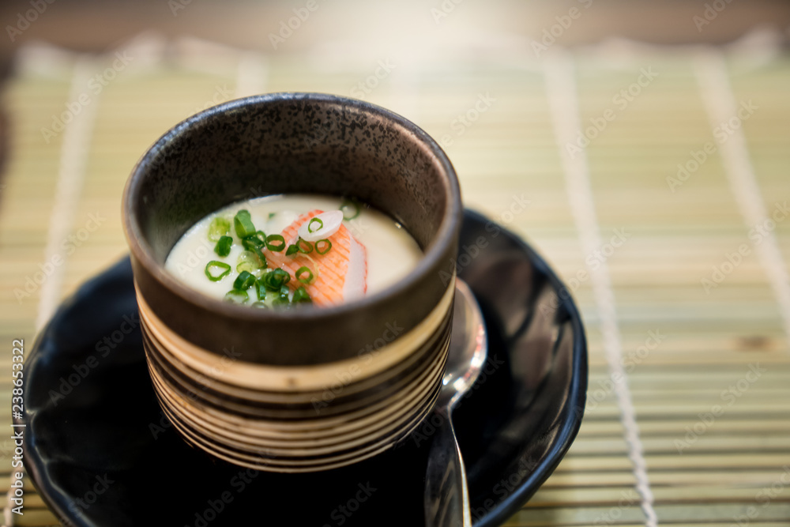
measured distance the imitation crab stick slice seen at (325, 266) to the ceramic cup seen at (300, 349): 0.05 m
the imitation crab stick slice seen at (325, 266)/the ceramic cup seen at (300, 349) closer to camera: The ceramic cup
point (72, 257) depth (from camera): 0.35 m
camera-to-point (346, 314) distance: 0.23 m
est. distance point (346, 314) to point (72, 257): 0.15 m
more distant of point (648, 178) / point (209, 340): Point (648, 178)
